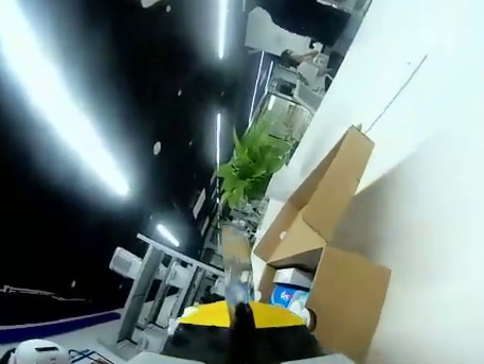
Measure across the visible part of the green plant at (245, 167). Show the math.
Physical size ≈ 34.7 cm
Edge pixels: (223, 201), (269, 132)
Apparent size = √((269 − 223)² + (201 − 132)²) = 83 px
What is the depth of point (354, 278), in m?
0.184
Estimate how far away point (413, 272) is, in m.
0.156
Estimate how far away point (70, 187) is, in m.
1.918
